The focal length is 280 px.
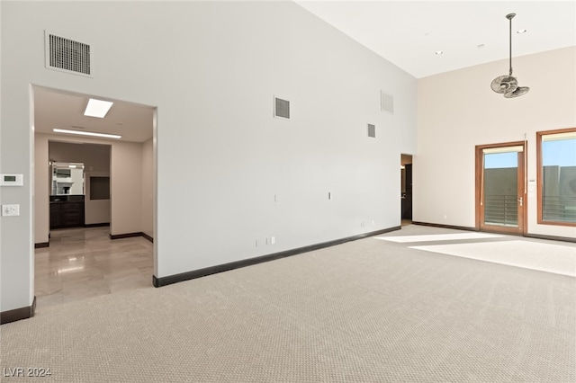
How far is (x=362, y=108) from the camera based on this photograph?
710 cm

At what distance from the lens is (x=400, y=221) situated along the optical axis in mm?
8531

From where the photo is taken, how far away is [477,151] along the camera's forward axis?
323 inches

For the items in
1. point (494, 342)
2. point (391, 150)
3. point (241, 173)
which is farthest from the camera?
point (391, 150)

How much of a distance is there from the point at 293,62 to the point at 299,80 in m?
0.34

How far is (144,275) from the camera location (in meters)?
4.24

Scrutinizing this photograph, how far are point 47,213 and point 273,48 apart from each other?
19.8 ft

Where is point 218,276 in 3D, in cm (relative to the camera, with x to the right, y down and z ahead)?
(-103, 126, 409)

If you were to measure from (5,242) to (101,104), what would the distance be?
2284mm

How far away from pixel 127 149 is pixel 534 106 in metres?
10.8

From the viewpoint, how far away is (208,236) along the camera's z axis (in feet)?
13.7

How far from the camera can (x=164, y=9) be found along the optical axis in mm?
3703

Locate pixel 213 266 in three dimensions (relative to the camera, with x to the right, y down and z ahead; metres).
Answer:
(-1.14, 1.15, 4.23)

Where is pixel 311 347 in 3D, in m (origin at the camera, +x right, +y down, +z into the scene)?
(0.20, 1.31, 2.32)

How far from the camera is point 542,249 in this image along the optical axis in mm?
5934

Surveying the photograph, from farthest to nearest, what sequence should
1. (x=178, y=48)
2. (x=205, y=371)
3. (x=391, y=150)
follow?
1. (x=391, y=150)
2. (x=178, y=48)
3. (x=205, y=371)

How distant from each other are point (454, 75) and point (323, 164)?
5927mm

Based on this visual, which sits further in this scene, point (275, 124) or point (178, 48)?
point (275, 124)

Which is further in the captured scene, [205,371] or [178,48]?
[178,48]

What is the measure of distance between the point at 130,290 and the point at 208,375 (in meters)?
2.17

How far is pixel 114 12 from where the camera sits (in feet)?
10.9

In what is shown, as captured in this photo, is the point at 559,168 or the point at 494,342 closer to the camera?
the point at 494,342

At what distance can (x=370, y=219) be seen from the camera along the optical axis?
7.39 metres
